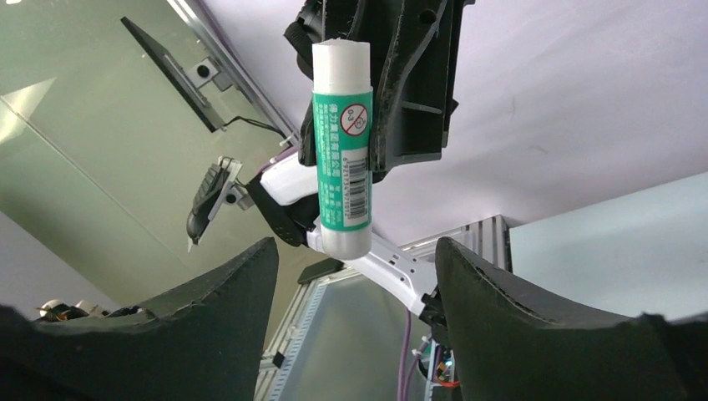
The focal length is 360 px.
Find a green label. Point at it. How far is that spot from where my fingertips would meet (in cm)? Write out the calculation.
Where the fingertips would meet: at (355, 243), depth ~ 14.9 cm
Green label: at (340, 112), depth ~ 10.7 cm
Ahead = object depth - fingertip depth = 10.7 - 14.9 = -4.2 cm
Right of the fingertips ~ -0.4 cm
Down from the fingertips ~ -4.4 cm
Distance = sqrt(ahead**2 + right**2 + down**2) = sqrt((-4.2)**2 + (-0.4)**2 + (-4.4)**2) = 6.1 cm
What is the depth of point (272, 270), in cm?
13.6
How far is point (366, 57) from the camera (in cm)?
10.9
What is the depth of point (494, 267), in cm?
10.6
